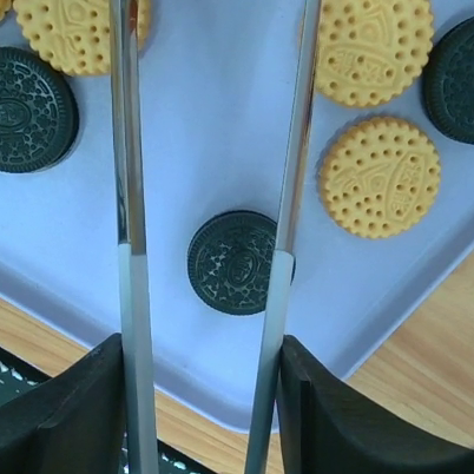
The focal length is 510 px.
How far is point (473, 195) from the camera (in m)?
0.214
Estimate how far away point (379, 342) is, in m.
0.234
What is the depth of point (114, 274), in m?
0.231
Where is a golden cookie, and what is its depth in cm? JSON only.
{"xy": [380, 173], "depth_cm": 20.0}
